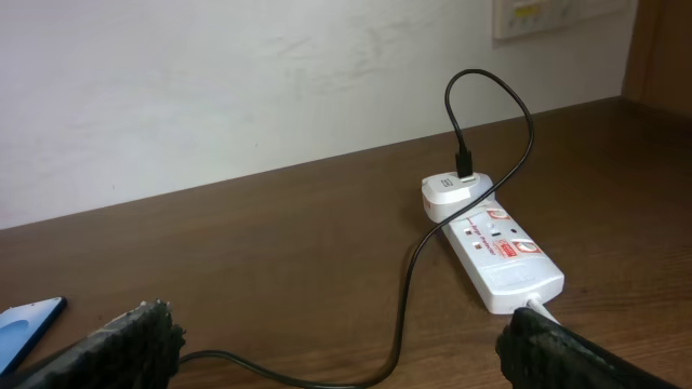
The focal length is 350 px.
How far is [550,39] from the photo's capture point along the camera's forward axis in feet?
1.883

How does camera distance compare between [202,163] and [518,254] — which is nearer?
[518,254]

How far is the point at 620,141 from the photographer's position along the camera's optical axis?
494mm

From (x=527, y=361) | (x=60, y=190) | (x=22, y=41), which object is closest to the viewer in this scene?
(x=527, y=361)

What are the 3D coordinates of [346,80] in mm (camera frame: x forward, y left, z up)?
(572, -6, 184)

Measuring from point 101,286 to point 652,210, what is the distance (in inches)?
24.53

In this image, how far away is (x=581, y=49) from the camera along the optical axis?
58.6 centimetres

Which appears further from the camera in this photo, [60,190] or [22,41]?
[60,190]

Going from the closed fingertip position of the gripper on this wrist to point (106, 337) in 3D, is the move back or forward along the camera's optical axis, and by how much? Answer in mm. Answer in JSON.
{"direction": "back", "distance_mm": 24}

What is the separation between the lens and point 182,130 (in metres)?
0.581

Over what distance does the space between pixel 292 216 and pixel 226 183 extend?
8.00 inches

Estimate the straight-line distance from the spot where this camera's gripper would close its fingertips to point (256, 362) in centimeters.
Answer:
23.2

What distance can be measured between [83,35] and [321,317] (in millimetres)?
527

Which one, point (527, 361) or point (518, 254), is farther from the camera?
point (518, 254)

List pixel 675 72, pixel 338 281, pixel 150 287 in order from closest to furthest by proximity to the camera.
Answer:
1. pixel 338 281
2. pixel 150 287
3. pixel 675 72

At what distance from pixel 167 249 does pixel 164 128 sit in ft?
0.721

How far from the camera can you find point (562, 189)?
41.7 cm

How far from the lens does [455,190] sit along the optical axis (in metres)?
0.351

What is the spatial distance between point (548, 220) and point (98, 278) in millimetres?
538

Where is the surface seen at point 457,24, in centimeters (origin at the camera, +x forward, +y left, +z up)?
(54.9, -18.1, 26.6)

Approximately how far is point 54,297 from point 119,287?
8.5 centimetres

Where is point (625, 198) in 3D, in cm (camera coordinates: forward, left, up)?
(38.3, -31.2, -0.5)

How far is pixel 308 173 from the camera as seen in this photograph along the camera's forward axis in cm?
59.1

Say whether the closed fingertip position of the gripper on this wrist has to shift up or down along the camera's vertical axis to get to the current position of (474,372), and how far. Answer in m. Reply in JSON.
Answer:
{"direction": "down", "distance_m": 0.093}

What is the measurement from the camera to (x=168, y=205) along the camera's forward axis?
583 millimetres

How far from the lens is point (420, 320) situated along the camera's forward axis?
0.968 ft

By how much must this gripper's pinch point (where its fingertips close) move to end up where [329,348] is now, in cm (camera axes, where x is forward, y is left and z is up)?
(19.2, 1.1, -9.3)
